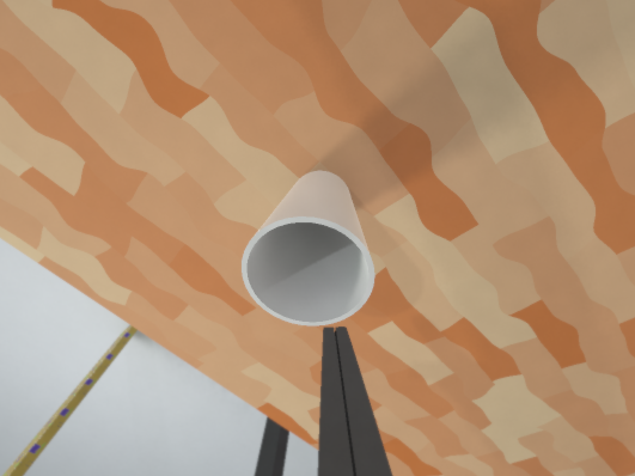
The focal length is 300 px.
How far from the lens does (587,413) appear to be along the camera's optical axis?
362 mm

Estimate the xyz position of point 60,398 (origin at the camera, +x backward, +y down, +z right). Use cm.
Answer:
(-207.5, 111.2, -178.0)

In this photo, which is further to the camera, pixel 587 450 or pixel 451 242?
pixel 587 450

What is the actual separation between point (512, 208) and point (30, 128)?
1.312ft

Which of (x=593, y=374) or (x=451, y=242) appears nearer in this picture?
(x=451, y=242)

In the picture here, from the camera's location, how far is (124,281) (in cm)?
32.0

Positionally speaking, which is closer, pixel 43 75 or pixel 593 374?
pixel 43 75

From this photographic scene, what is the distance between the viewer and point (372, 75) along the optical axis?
0.209m

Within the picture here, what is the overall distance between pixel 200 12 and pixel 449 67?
169 millimetres

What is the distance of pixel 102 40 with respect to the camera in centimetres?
21.0

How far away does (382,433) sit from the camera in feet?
1.369

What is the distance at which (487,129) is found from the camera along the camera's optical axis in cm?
22.1

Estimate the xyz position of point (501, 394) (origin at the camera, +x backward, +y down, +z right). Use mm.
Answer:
(-358, 180, 213)

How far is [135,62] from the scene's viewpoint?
21.6cm

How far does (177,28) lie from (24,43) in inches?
4.65

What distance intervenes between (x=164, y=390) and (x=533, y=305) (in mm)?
2205

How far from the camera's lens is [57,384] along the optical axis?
6.534ft
